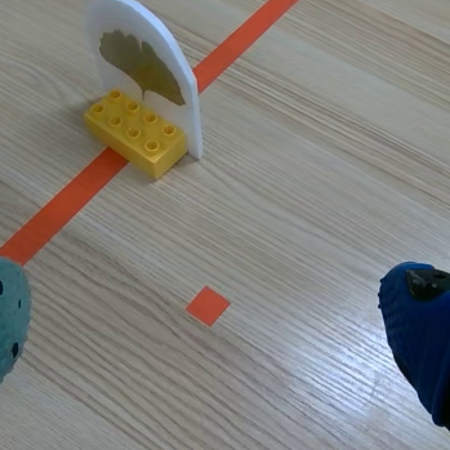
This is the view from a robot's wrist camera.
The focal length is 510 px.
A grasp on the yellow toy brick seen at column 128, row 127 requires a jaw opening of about 0.04 meters.
